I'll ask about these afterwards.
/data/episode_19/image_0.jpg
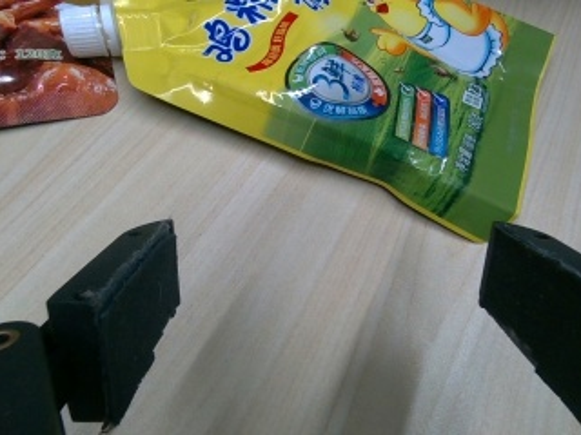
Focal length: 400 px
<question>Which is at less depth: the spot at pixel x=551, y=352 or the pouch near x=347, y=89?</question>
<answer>spot at pixel x=551, y=352</answer>
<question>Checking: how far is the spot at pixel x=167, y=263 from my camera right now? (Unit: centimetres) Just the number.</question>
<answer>8.7</answer>
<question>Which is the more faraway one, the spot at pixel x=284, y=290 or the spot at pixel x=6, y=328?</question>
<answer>spot at pixel x=284, y=290</answer>
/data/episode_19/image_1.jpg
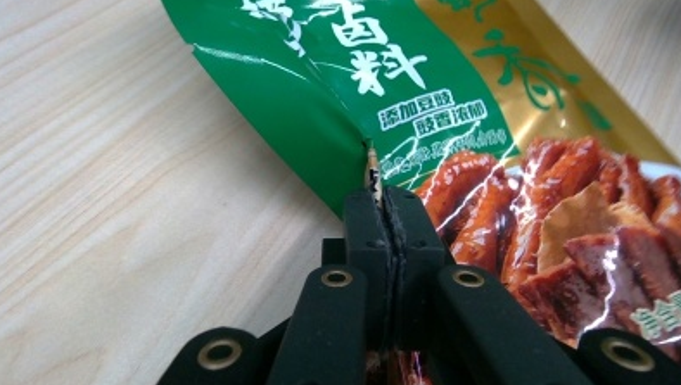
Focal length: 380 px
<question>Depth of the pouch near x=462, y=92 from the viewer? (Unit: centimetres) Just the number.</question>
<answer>13.2</answer>
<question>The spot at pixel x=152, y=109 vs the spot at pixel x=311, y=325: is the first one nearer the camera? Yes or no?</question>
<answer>No.</answer>
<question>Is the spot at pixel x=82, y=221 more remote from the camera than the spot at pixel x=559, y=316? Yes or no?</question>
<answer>Yes.</answer>
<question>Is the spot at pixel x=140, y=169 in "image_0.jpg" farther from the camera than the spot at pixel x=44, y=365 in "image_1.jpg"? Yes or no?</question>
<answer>Yes.</answer>
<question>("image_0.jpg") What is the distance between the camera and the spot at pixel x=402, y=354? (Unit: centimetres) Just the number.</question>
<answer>12.1</answer>
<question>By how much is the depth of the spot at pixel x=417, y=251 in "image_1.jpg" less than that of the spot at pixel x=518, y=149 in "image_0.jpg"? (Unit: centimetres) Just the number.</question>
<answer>8.2</answer>
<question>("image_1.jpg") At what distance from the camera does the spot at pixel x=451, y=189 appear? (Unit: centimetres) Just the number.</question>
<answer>11.8</answer>
